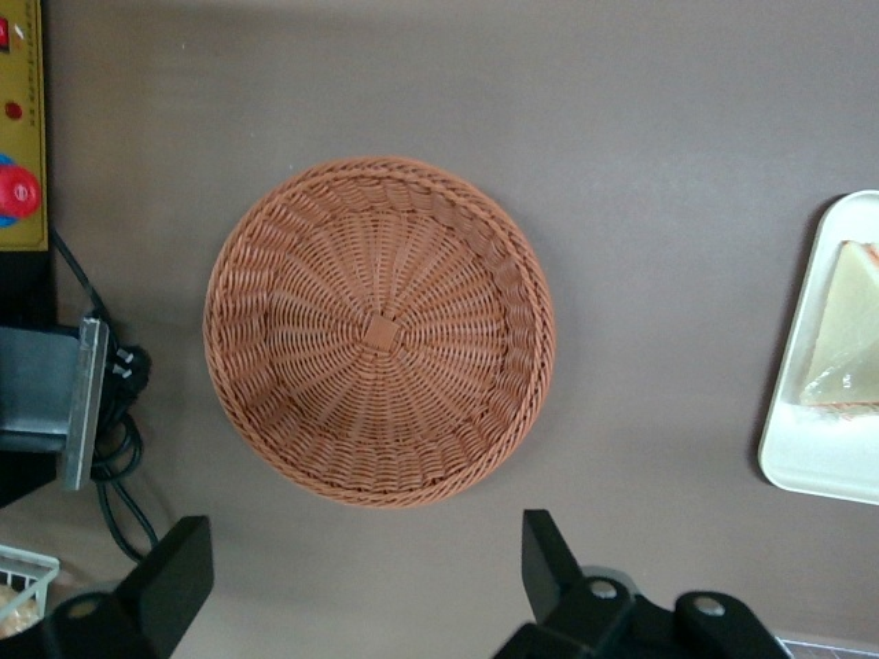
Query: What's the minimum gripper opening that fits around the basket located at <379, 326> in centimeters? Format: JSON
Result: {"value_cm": 28.8}
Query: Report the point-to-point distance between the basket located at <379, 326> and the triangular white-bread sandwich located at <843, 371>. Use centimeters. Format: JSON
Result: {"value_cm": 40.8}
